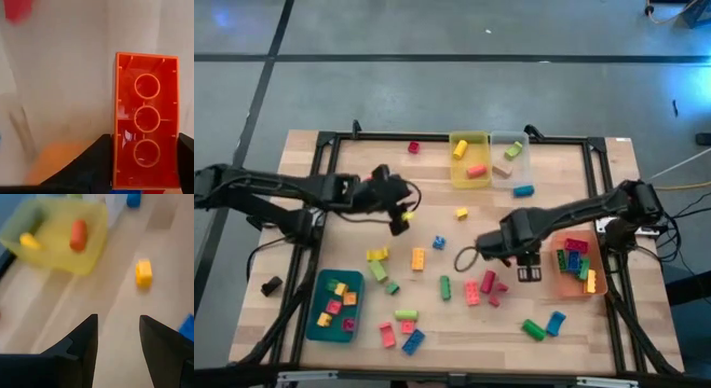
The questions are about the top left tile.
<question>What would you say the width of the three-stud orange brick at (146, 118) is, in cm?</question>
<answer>3.1 centimeters</answer>
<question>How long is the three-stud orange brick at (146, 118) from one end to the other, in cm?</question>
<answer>6.4 centimeters</answer>
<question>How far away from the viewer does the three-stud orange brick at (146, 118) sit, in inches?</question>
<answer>3.9 inches</answer>
